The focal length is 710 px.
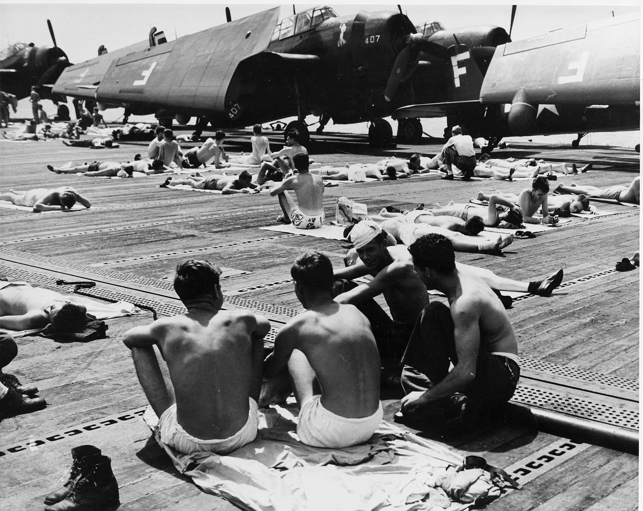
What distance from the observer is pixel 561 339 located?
610 centimetres

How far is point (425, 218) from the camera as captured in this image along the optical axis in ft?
33.3

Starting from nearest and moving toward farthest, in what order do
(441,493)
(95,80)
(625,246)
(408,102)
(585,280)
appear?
(441,493) < (585,280) < (625,246) < (408,102) < (95,80)

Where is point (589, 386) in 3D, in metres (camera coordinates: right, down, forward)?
(1.91, 0.93, 5.05)

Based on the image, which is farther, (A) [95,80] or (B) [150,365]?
(A) [95,80]

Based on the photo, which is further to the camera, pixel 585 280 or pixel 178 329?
pixel 585 280

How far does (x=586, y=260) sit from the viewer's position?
933cm

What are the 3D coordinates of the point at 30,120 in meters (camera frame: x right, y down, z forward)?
(-18.06, -8.40, 44.06)

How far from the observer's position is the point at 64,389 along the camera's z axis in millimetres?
5090

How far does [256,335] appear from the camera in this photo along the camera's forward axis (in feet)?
13.4

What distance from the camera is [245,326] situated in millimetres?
3979

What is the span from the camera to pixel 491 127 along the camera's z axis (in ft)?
94.0

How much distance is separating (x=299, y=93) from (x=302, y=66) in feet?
7.47

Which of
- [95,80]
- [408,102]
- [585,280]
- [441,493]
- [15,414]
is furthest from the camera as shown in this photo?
[95,80]

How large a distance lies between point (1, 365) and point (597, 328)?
4.93 m

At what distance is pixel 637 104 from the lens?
66.5 feet

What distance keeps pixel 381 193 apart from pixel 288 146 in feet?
10.7

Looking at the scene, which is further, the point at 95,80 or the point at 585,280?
the point at 95,80

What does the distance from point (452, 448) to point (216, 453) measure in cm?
136

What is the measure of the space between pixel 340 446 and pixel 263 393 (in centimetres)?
77

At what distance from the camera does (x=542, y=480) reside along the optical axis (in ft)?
12.3

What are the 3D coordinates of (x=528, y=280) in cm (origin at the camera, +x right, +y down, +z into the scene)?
(244, 29, 835)

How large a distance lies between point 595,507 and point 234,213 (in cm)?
1075
